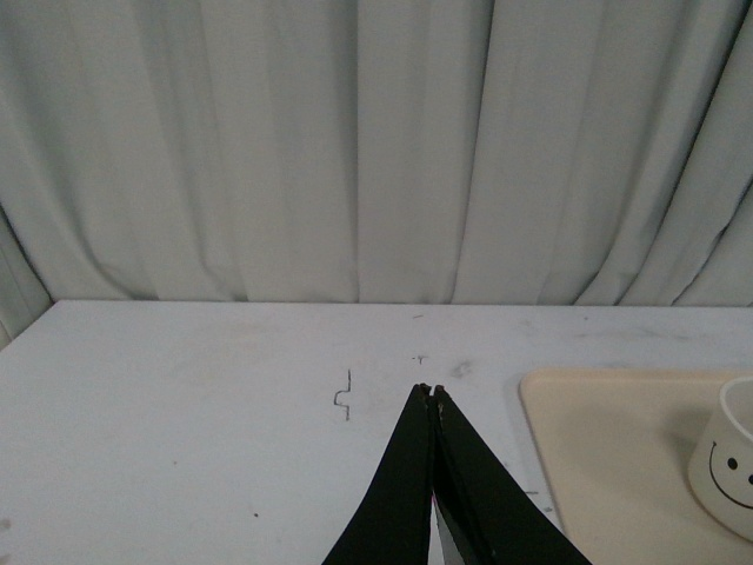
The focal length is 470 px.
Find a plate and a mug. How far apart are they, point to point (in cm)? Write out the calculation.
Plate: at (599, 447), depth: about 40.8 cm
Mug: at (732, 471), depth: about 32.7 cm
Gap across the image: about 5.6 cm
Depth gap = 40.8 - 32.7 = 8.1 cm
Distance = sqrt(gap across the image^2 + depth gap^2) = sqrt(5.6^2 + 8.1^2) = 9.8 cm
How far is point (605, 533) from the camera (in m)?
0.340
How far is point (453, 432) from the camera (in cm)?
8.2
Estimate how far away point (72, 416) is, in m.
0.441
